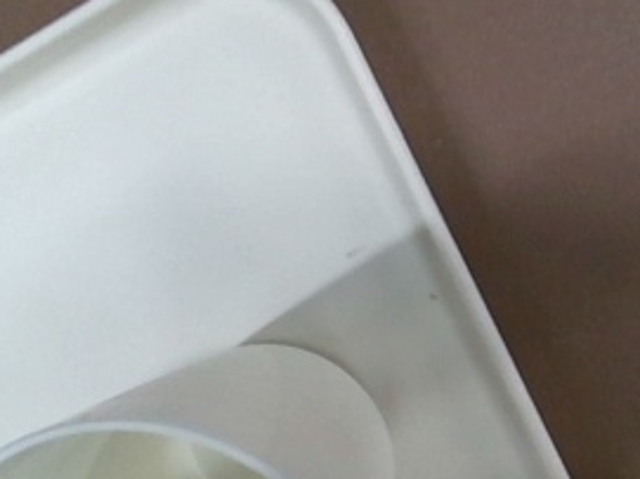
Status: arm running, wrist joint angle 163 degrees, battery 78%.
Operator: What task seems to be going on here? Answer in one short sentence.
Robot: It may involve handling something on the tray, but the task isn't clear from this photo.
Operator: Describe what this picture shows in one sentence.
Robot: A pale tray with a rounded corner lies on a brown surface, with a pale, round, open-topped object partly visible at the bottom left and a shadow beside it.
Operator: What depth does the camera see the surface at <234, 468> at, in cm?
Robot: It's roughly 22.4 centimeters from the lens.
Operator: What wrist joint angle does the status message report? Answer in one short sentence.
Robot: The wrist joint angle is 163 degrees.
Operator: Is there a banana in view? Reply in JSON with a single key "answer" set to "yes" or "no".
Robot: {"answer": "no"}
